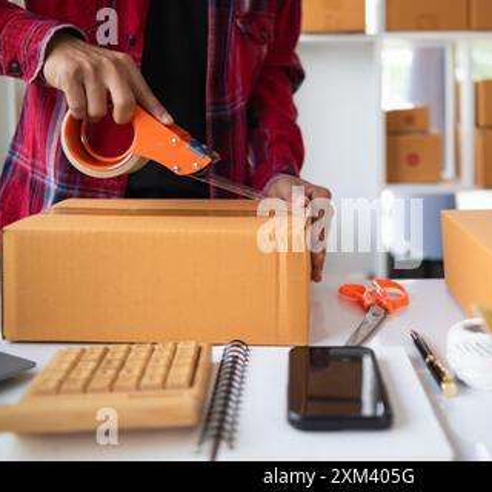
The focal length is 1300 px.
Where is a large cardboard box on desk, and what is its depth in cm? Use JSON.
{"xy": [152, 274], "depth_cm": 109.5}
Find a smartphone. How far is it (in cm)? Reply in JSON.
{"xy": [337, 389], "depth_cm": 94.0}
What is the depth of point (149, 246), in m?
1.088
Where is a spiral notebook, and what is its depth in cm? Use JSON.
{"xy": [280, 440], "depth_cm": 89.3}
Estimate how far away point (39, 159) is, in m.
1.437
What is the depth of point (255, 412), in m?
0.930
